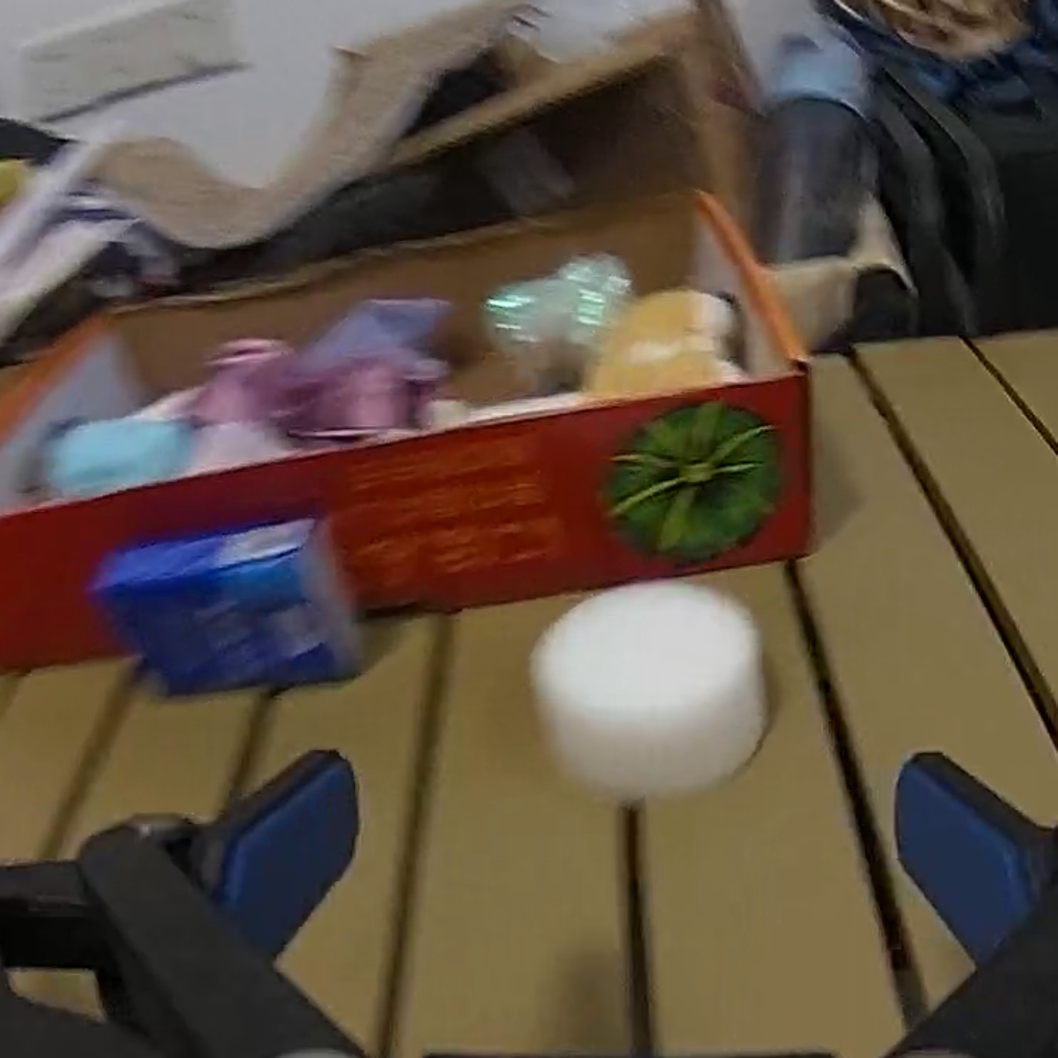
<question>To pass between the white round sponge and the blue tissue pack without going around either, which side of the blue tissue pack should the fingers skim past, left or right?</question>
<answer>right</answer>
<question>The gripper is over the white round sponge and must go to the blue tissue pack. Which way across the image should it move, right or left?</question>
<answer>left</answer>
